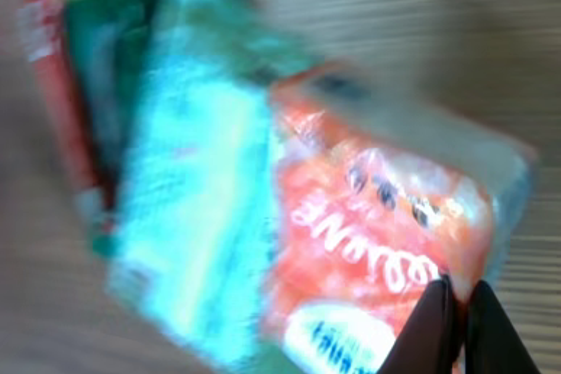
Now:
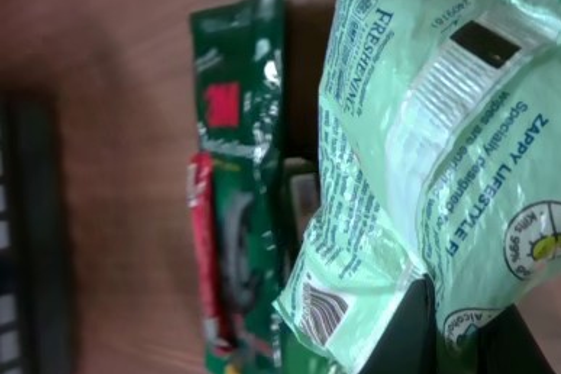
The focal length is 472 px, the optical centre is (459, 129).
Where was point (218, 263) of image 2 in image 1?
[88, 125]
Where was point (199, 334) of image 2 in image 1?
[75, 215]
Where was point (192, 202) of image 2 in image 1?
[35, 53]
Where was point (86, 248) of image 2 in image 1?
out of view
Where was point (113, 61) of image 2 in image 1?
out of view
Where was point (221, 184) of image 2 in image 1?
[76, 23]
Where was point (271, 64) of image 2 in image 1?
out of view
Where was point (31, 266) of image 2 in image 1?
out of view
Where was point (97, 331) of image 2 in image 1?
out of view
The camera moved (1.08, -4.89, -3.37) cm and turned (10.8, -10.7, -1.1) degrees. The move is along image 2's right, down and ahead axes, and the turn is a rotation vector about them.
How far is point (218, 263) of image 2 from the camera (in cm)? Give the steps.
Match in image 1: (88, 125)
Lens distortion: small
Without the rotation = (88, 125) rotated by (-10.8, 10.7, 1.1) degrees = (209, 205)
Shift in y = 205 - 263 = -58 px
Pixels from centre = 205 - 129 = 76 px
Depth = (focal length × move down - pixels from centre × move ahead) / shift = (472 × (-4.89) - 76 × (-3.37)) / (-58) = (-2308.08 - (-256.12)) / (-58) = -2051.96 / (-58) = 35.4 cm
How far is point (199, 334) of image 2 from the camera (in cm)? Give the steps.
Match in image 1: (75, 215)
Lens distortion: small
Without the rotation = (75, 215) rotated by (-10.8, 10.7, 1.1) degrees = (187, 288)
Shift in y = 288 - 334 = -46 px
Pixels from centre = 288 - 129 = 159 px
Depth = (focal length × move down - pixels from centre × move ahead) / shift = (472 × (-4.89) - 159 × (-3.37)) / (-46) = (-2308.08 - (-535.83)) / (-46) = -1772.25 / (-46) = 38.5 cm
